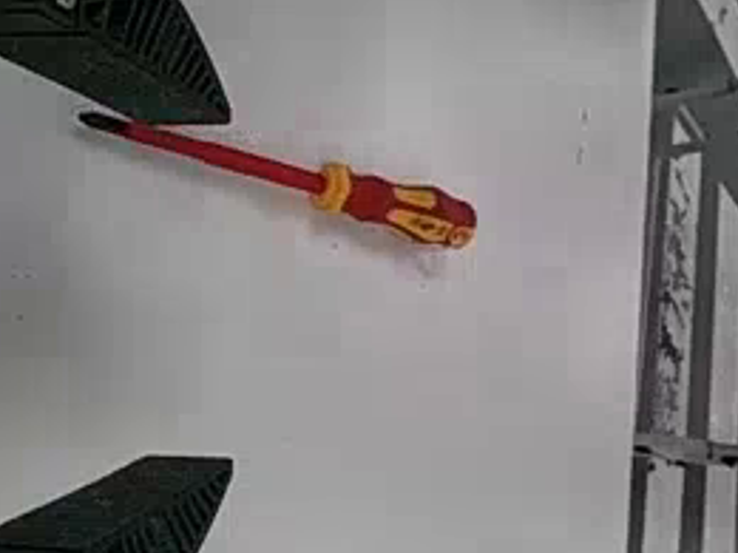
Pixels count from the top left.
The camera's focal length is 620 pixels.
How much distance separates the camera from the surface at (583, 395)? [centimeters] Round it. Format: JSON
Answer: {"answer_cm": 48}
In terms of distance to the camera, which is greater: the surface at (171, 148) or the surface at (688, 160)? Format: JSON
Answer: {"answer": "surface at (688, 160)"}
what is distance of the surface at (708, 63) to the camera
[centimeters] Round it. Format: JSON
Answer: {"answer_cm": 332}
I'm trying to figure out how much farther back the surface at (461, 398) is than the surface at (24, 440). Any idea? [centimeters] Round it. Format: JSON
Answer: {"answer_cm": 16}
